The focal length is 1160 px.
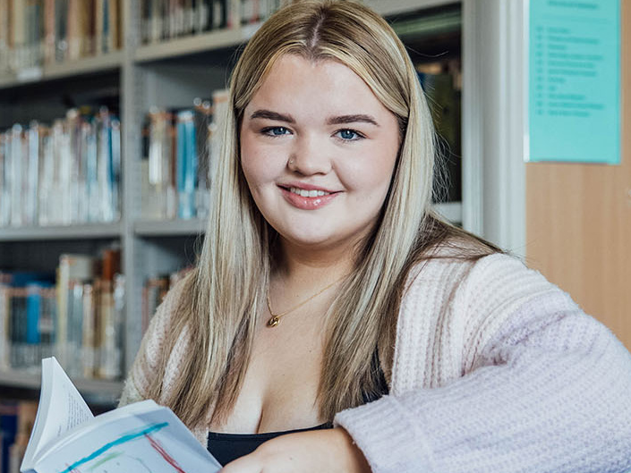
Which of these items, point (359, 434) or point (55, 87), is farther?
point (55, 87)

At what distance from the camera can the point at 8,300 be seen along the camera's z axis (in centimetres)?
290

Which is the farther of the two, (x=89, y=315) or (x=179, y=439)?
(x=89, y=315)

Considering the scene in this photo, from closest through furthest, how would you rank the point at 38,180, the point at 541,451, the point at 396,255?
the point at 541,451
the point at 396,255
the point at 38,180

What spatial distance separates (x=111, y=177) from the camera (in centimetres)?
263

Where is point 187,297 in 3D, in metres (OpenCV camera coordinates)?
(-0.17, 0.08, 1.54)

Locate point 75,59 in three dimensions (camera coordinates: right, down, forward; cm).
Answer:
(-56, -41, 268)

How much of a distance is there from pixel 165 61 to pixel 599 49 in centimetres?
107

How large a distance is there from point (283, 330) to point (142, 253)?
1.21m

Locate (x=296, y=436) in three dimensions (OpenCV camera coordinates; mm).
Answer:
(-16, 171, 994)

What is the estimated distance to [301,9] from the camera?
1.33 metres

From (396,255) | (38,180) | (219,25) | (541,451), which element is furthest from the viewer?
(38,180)

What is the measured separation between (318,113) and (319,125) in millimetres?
15

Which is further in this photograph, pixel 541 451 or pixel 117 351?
pixel 117 351

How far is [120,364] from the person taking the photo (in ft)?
8.49

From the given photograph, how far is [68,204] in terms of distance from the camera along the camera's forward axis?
9.02 ft

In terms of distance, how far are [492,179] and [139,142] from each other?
1.05 metres

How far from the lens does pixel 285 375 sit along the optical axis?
4.42 ft

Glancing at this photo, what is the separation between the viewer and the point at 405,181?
132 cm

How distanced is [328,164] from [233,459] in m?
0.35

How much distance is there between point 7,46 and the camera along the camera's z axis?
2.94 meters

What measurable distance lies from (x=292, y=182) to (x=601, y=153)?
688 mm

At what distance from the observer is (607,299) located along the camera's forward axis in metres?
1.82
